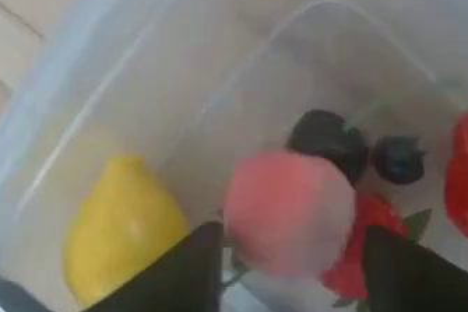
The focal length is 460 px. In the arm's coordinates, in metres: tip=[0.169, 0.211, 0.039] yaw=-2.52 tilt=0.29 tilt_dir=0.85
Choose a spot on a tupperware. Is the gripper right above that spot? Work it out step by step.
Tupperware: at (32, 151)
Going straight down, the gripper lands at: (330, 159)
Offset right in the image ≈ -0.118 m
Offset up in the image ≈ -0.009 m
Image right, in the arm's axes = (cos(yaw), sin(yaw)) = (cos(-2.52), sin(-2.52)) = (-0.813, -0.582)
Image up, in the arm's axes = (-sin(yaw), cos(yaw)) = (0.582, -0.813)
Move = offset right × image right + offset up × image up = -0.118 × (-0.813, -0.582) + (-0.009) × (0.582, -0.813) = (0.091, 0.076) m
Goal = tip + move = (0.169, 0.211) + (0.091, 0.076) = (0.260, 0.287) m
Distance to move = √(0.091² + 0.076²) = 0.119 m
Lined up (within 0.02 m)? 0.119 ≥ 0.02, so no
